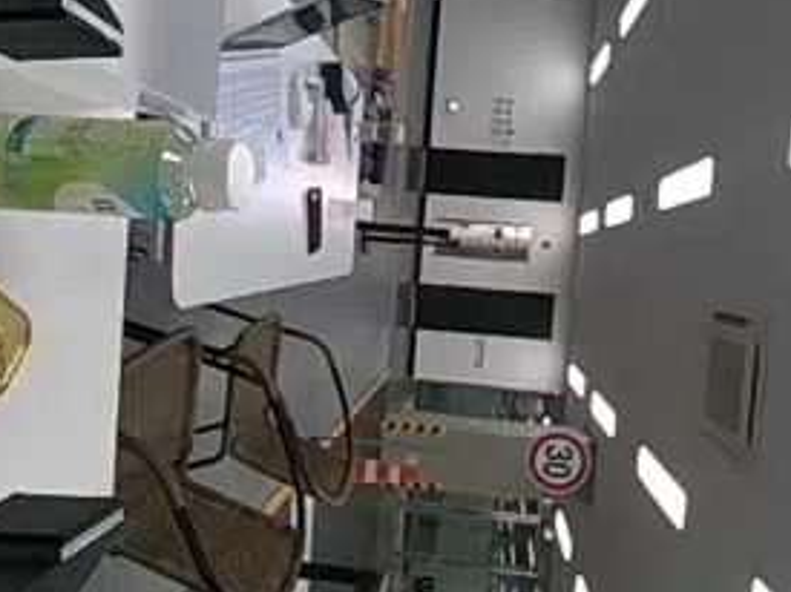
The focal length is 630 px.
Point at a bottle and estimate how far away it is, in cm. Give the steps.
Pixel: (133, 168)
Opposite edges: (80, 211), (85, 119)
Size in the image = √((85 − 80)² + (211 − 119)²) = 92 px
True size ≈ 5.0 cm
Depth = focal length × true size ÷ size in the image = 630 × 5.0 ÷ 92 = 34.2 cm
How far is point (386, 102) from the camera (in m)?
5.293
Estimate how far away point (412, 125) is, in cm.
1057.1
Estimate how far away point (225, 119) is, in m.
1.015
